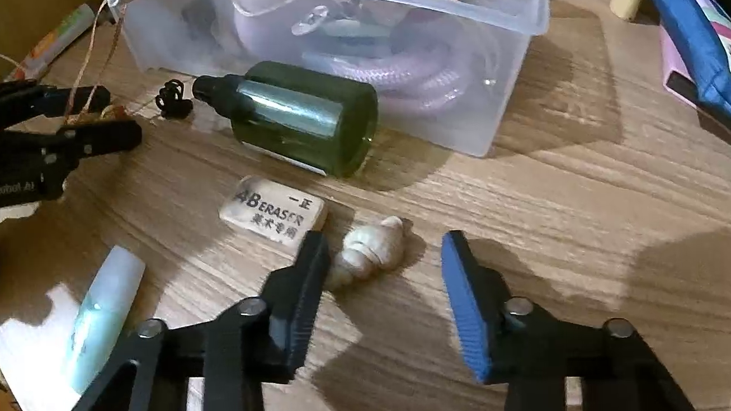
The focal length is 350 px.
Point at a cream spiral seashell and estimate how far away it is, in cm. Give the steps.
Pixel: (371, 252)
Opposite edges: (357, 225), (376, 274)
Size in pixels = sqrt((376 - 357)^2 + (274 - 225)^2) = 53 px
True size: about 1.9 cm
Depth = focal length * true size / size in pixels = 350 * 1.9 / 53 = 12.5 cm
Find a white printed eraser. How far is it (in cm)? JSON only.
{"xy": [274, 216], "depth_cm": 12.7}
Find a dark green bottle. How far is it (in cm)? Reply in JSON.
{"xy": [303, 121], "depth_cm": 12.7}
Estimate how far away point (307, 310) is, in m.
0.08
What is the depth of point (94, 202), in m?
0.14
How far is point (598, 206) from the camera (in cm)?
13.5
